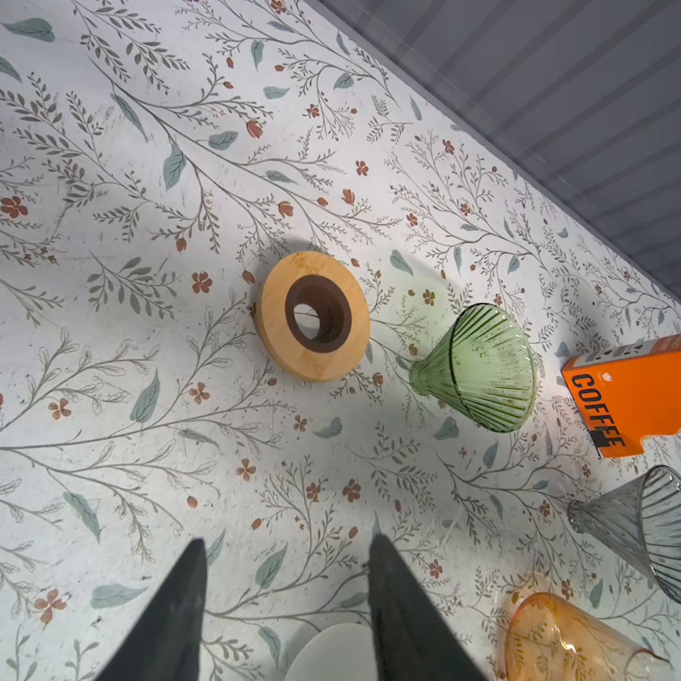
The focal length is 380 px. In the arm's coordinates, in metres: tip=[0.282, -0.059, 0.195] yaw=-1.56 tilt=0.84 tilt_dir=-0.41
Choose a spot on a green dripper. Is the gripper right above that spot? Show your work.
Green dripper: at (477, 370)
Where the gripper would land: (167, 498)
Gap right in the image ≈ 0.253 m
Gap up in the image ≈ 0.094 m
Image right, in the arm's axes = (cos(yaw), sin(yaw)) = (cos(-1.56), sin(-1.56)) = (0.011, -1.000)
Image up, in the arm's axes = (-sin(yaw), cos(yaw)) = (1.000, 0.011)
Move = gap right × image right + gap up × image up = 0.253 × (0.011, -1.000) + 0.094 × (1.000, 0.011) = (0.097, -0.252) m
Target = tip + move = (0.282, -0.059) + (0.097, -0.252) = (0.379, -0.311) m
Distance to move = √(0.097² + (-0.252)²) = 0.270 m
Lined up (within 0.02 m)? 0.270 ≥ 0.02, so no
